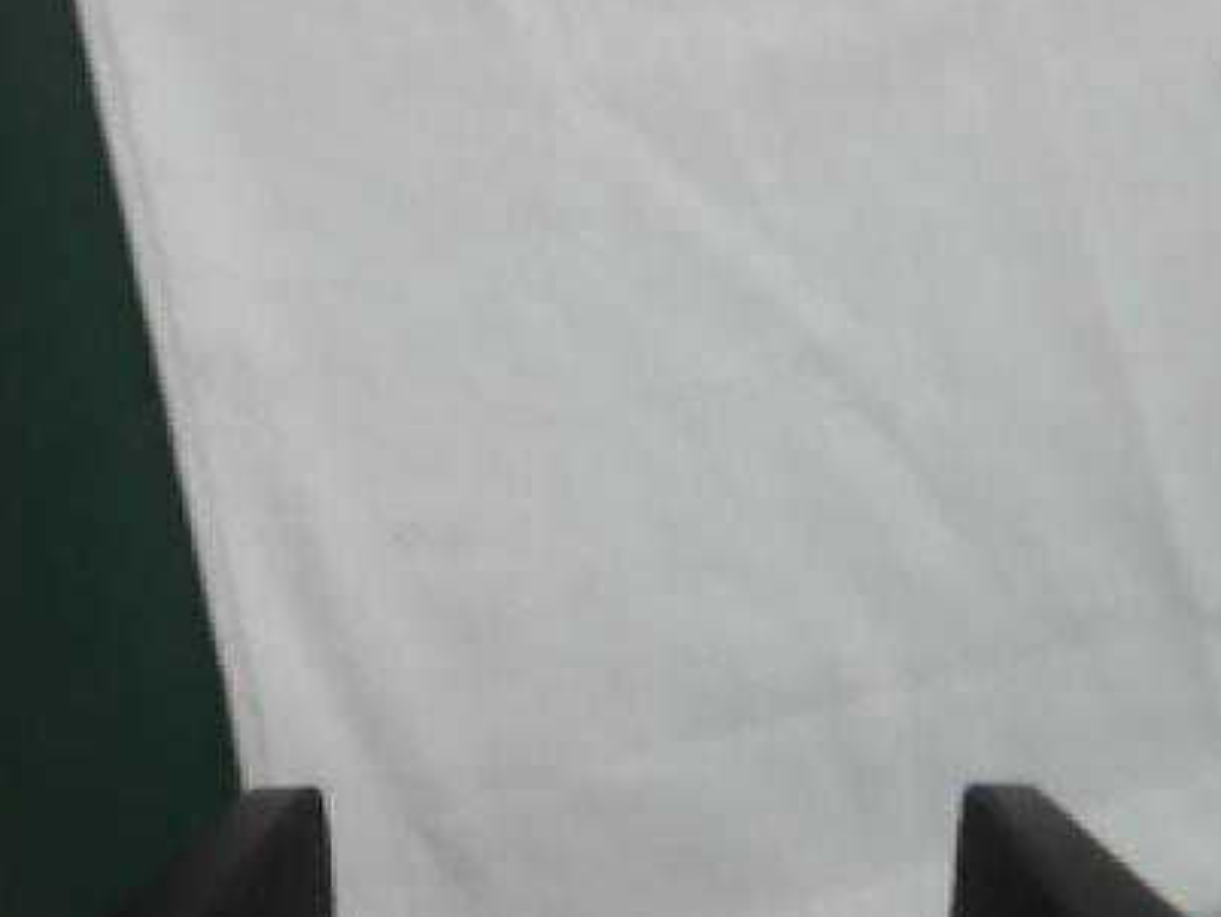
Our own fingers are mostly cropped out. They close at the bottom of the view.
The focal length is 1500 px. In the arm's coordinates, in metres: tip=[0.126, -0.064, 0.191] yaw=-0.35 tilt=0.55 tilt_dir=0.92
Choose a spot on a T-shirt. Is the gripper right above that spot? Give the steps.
T-shirt: at (836, 390)
Going straight down, the gripper lands at: (517, 816)
Offset right in the image ≈ 0.055 m
Offset up in the image ≈ 0.070 m
Image right, in the arm's axes = (cos(yaw), sin(yaw)) = (cos(-0.35), sin(-0.35)) = (0.939, -0.343)
Image up, in the arm's axes = (-sin(yaw), cos(yaw)) = (0.343, 0.939)
Move = offset right × image right + offset up × image up = 0.055 × (0.939, -0.343) + 0.070 × (0.343, 0.939) = (0.076, 0.047) m
Goal = tip + move = (0.126, -0.064) + (0.076, 0.047) = (0.202, -0.017) m
Length of the move = √(0.076² + 0.047²) = 0.089 m
Lined up (within 0.02 m)? 0.089 ≥ 0.02, so no
